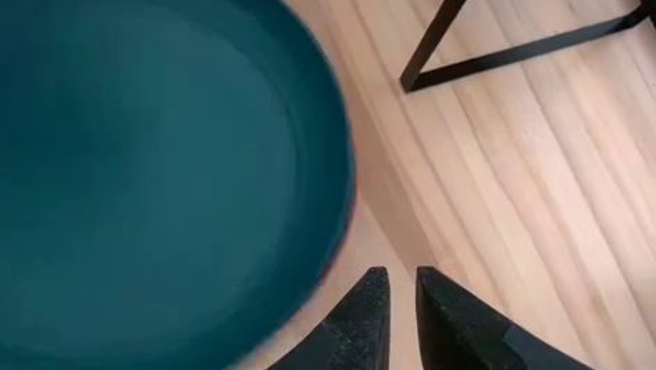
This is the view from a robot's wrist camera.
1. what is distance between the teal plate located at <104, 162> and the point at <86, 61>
0.05m
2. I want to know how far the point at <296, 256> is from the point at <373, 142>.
0.08m
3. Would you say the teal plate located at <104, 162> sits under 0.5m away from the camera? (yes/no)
yes
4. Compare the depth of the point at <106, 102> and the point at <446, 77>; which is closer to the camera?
the point at <106, 102>
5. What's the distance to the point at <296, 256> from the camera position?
0.23m
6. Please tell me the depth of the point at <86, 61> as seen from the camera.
0.24m
